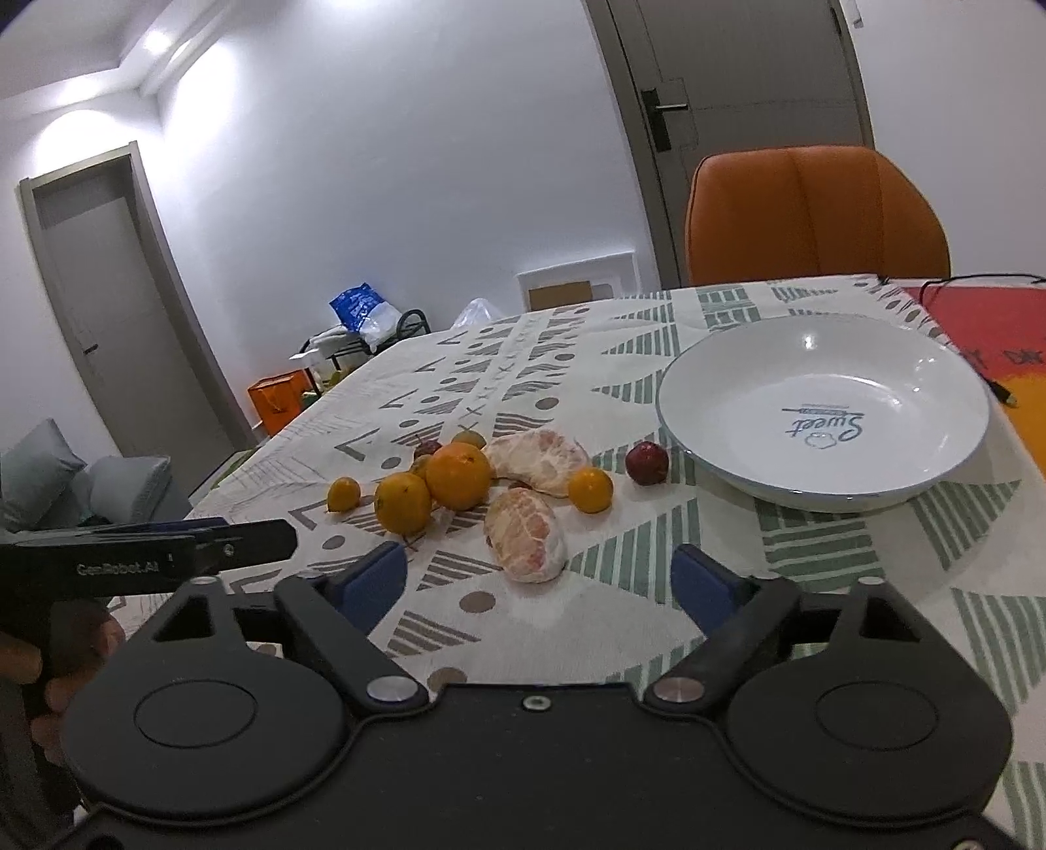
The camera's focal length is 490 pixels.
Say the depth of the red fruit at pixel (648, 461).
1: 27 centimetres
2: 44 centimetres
1
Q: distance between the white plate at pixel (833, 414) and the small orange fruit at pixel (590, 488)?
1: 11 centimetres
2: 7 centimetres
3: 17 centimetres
3
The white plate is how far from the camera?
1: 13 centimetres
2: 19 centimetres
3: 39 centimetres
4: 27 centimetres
4
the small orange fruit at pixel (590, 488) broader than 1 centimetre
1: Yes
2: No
1
